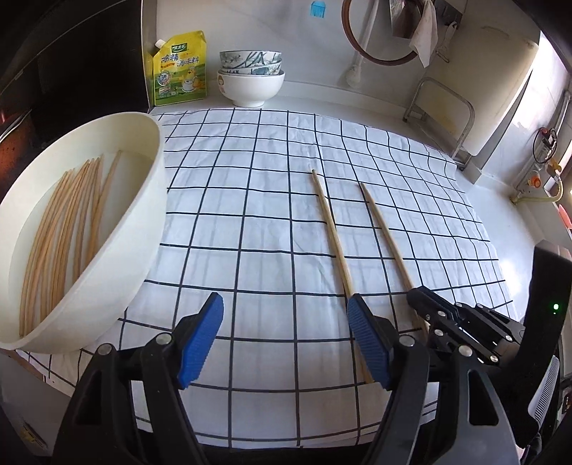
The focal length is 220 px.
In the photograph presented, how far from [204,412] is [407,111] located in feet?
2.379

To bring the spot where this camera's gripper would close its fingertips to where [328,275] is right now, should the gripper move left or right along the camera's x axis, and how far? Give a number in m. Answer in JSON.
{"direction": "right", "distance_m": 0.037}

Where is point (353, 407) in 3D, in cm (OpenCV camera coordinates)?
(5.1, 12.5, 12.2)

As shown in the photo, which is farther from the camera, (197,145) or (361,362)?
(197,145)

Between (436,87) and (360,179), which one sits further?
(436,87)

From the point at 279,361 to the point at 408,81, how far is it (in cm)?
66.0

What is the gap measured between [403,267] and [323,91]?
1.490 feet

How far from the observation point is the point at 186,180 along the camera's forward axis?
23.2 cm

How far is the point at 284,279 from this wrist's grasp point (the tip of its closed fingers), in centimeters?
4.8

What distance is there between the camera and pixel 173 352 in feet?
0.219

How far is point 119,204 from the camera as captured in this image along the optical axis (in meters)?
0.172

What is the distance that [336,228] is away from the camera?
220mm

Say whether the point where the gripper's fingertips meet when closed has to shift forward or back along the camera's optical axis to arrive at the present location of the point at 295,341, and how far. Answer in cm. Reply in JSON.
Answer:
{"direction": "forward", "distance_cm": 2.0}

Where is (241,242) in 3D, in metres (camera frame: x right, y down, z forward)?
(-0.039, 0.002, 0.194)

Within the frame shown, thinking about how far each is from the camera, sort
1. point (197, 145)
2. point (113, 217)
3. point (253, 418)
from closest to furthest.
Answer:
point (253, 418)
point (113, 217)
point (197, 145)

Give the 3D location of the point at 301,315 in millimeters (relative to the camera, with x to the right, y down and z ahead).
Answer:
(12, 59, 163)

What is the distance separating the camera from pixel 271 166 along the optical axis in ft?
0.864

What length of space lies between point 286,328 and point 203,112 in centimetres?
35.7

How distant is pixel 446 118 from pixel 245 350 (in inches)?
23.03

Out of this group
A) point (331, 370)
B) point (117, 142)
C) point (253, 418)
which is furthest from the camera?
point (117, 142)

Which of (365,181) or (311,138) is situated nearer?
(365,181)

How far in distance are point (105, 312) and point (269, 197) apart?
188 millimetres

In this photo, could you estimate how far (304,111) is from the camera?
39.8 cm

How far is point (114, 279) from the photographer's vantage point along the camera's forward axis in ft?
0.335

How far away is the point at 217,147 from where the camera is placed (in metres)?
0.276

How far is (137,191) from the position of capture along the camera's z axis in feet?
0.601

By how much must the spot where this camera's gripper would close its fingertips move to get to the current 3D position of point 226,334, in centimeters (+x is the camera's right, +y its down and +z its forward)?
(-4.4, 3.4, 1.6)
